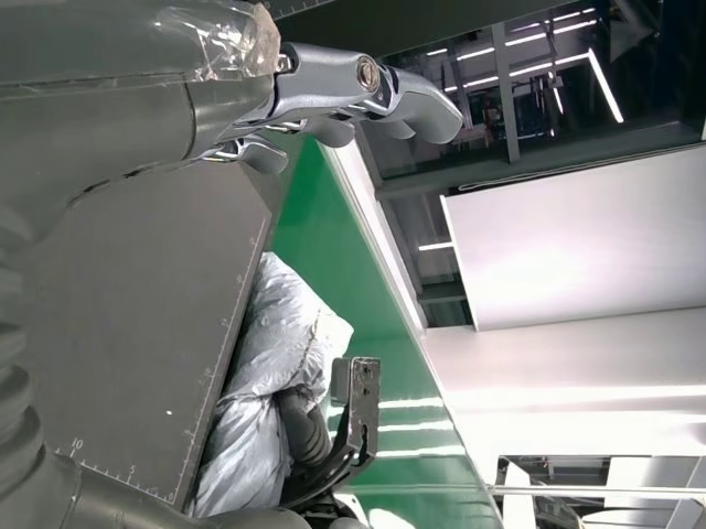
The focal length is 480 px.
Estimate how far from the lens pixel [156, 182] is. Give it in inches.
12.6 inches
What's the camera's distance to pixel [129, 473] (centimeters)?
26.6 centimeters
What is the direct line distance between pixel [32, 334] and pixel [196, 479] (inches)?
6.1 inches
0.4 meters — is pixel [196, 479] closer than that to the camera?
Yes
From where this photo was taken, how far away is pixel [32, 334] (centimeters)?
22.4 centimeters
